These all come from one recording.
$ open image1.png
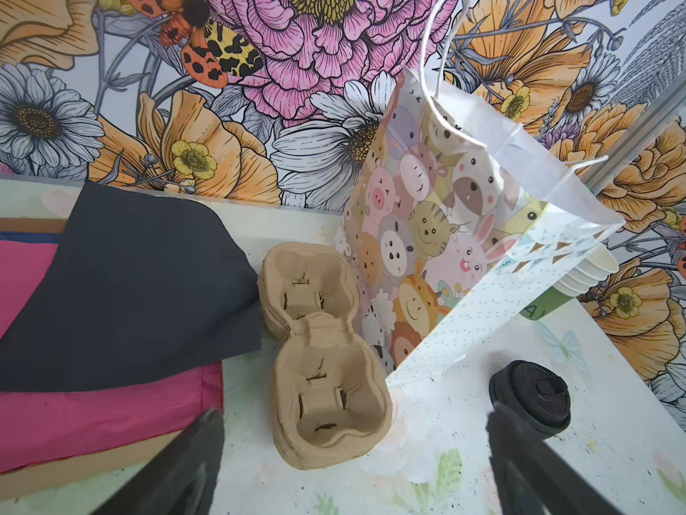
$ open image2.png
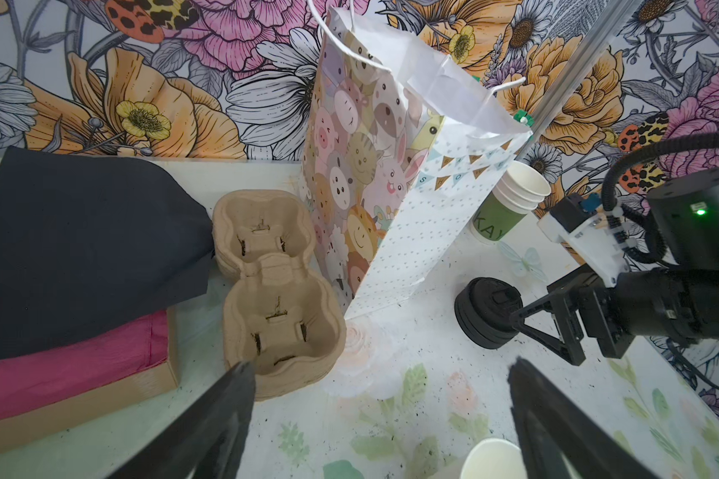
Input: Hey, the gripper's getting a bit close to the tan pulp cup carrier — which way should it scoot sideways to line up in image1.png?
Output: Left.
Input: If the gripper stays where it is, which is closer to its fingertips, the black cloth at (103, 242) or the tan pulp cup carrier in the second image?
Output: The tan pulp cup carrier.
